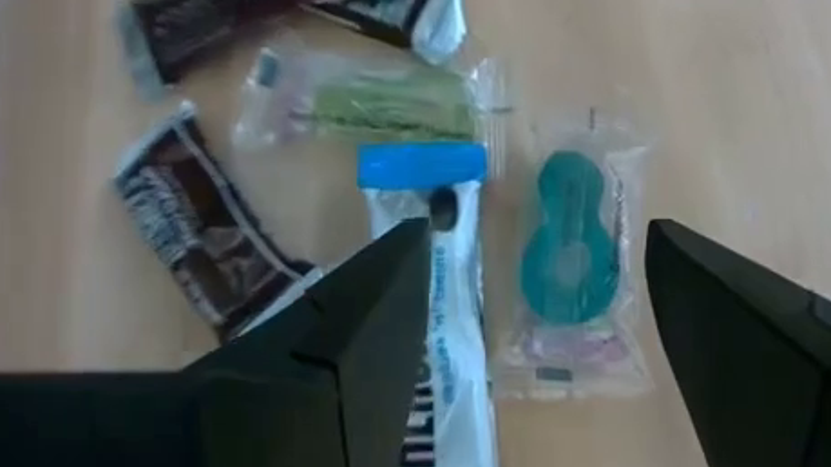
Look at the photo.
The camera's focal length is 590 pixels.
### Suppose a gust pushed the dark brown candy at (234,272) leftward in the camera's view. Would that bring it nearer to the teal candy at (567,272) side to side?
no

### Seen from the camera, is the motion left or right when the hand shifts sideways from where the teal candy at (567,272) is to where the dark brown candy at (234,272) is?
left

